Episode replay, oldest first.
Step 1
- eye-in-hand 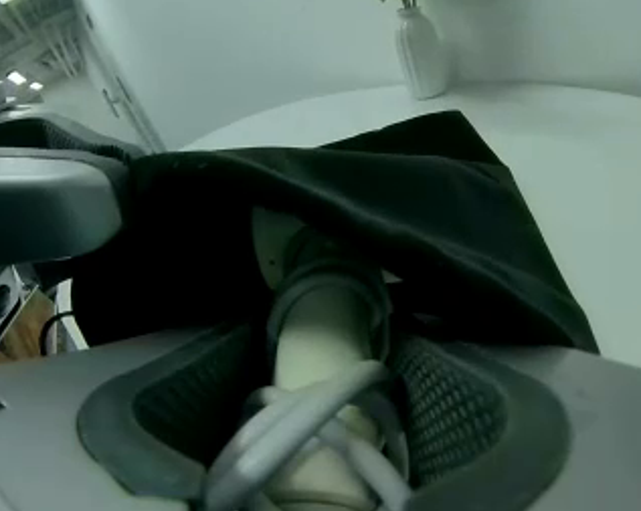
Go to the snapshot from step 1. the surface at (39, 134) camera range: 3.9 in
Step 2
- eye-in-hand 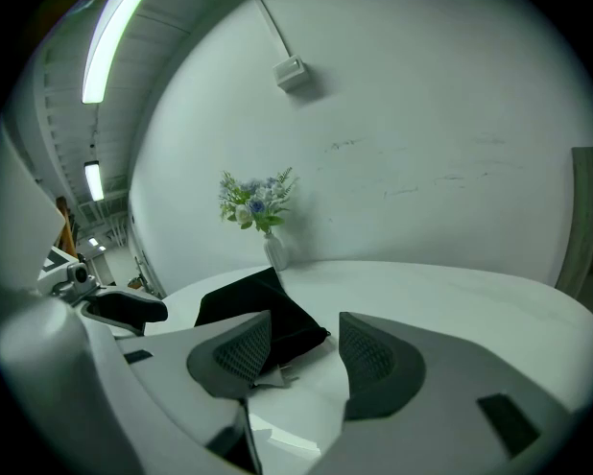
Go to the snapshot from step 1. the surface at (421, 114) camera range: 14.5 in
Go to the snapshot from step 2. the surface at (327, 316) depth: 9.5 in
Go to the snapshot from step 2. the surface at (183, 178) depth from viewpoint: 26.0 in
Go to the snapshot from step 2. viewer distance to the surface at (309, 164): 15.5 in
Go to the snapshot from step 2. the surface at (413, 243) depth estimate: 13.2 in
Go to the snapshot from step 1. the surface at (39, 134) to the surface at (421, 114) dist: 15.9 in
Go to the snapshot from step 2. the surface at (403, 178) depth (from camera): 11.9 in
